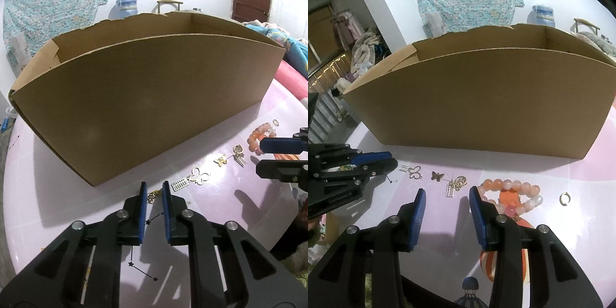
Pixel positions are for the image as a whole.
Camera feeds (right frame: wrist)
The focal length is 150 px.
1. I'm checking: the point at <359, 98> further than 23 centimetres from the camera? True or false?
False
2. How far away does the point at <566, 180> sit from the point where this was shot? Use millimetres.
123 millimetres
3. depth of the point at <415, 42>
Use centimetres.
24.9 centimetres
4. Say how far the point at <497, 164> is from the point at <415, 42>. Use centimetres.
31.1 centimetres
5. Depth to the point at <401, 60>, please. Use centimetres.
23.4 centimetres
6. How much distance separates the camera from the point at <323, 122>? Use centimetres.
154.2 centimetres
